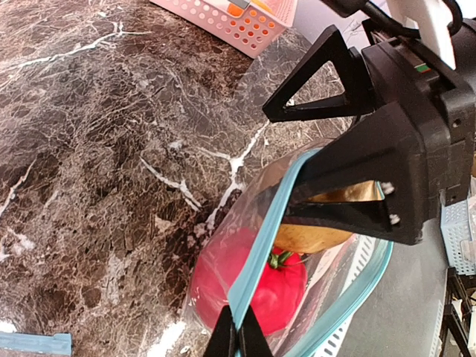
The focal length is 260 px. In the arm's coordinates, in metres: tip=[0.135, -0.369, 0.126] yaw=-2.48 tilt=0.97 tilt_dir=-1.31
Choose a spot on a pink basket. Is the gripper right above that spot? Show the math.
Pink basket: at (250, 31)
Where the gripper would land: (166, 302)
Offset right in the picture ≈ 0.069 m
Offset up in the picture ≈ 0.333 m
Picture right, in the arm's axes = (cos(yaw), sin(yaw)) = (cos(-2.48), sin(-2.48)) = (-0.789, -0.614)
Picture up, in the arm's axes = (-sin(yaw), cos(yaw)) = (0.614, -0.789)
Move = offset right * picture right + offset up * picture up = 0.069 * (-0.789, -0.614) + 0.333 * (0.614, -0.789) = (0.150, -0.305) m
New position = tip + move = (0.135, -0.369) + (0.150, -0.305) = (0.285, -0.674) m
Distance to move = sqrt(0.150^2 + (-0.305)^2) = 0.340 m
Lined up (within 0.02 m)? 0.340 >= 0.02, so no
